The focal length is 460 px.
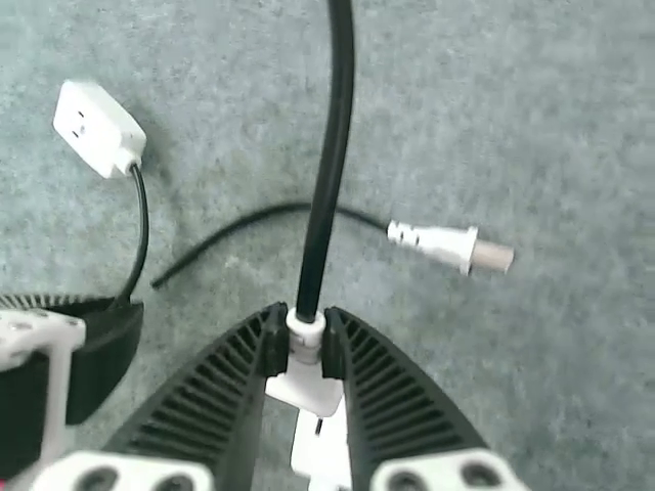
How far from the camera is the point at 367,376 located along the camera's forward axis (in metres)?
0.102

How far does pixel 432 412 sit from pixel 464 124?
0.181 m

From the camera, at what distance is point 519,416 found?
0.605 feet

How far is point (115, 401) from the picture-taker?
20.6cm

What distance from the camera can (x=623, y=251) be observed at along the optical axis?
204 millimetres

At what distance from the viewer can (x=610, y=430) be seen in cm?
17.9

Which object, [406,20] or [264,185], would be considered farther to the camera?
[406,20]

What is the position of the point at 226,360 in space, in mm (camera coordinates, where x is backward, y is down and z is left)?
(-105, 26, 25)

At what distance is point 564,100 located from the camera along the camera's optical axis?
0.771ft

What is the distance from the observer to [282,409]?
196 millimetres

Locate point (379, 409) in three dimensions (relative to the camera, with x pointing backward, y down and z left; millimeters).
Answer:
(-92, 33, -8)

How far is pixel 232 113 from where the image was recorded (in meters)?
0.257

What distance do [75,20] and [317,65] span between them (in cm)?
17.0

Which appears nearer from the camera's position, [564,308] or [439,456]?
[439,456]

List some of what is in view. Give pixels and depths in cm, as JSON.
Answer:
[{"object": "loose plug", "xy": [451, 246], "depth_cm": 19.3}, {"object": "grey carpet", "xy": [572, 122], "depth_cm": 23.0}]

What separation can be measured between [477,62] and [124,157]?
19.1cm

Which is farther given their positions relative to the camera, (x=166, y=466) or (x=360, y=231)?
(x=360, y=231)

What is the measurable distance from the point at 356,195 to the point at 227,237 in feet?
0.221
